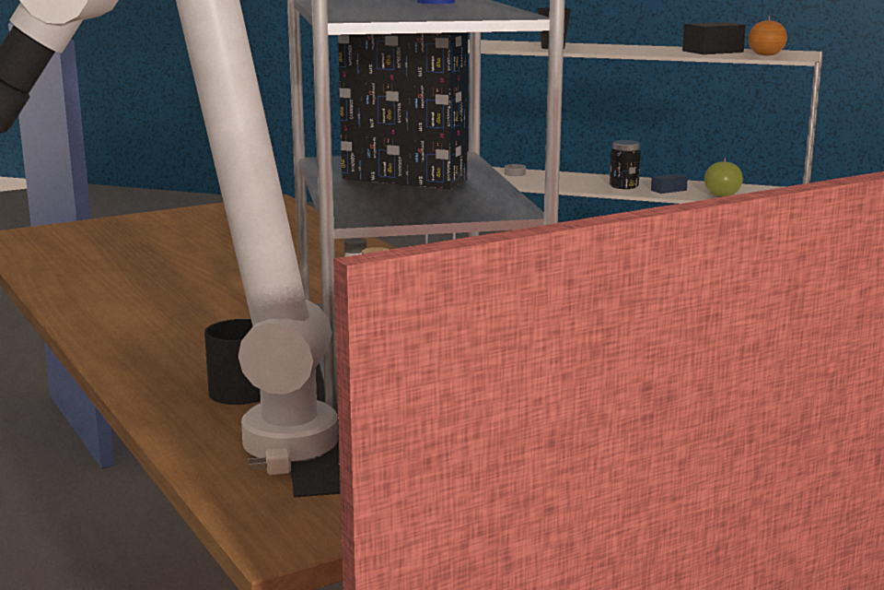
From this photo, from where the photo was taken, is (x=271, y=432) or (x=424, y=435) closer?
(x=424, y=435)

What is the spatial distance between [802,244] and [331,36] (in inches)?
167.84

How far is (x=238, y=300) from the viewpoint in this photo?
1.824m

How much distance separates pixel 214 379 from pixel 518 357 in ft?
2.253

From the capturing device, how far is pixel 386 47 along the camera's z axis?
147.1cm

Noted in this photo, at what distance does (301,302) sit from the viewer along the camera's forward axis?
1.259m

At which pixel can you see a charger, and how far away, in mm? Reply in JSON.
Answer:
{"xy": [273, 462], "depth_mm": 1239}

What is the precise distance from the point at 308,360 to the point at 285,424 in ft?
0.290

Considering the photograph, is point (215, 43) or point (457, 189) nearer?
point (215, 43)

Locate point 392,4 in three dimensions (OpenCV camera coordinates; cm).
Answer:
(-6.4, -37.6, 150.7)

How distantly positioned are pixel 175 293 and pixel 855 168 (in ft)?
10.979

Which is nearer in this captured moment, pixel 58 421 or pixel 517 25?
pixel 517 25

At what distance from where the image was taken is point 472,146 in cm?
172.6

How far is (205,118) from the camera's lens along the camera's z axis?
3.931 feet

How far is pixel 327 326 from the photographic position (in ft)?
4.293

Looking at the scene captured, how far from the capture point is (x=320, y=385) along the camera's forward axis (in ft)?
4.871

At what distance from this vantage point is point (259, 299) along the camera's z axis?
1241mm

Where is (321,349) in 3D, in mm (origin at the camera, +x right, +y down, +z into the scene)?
(-132, 60, 1278)
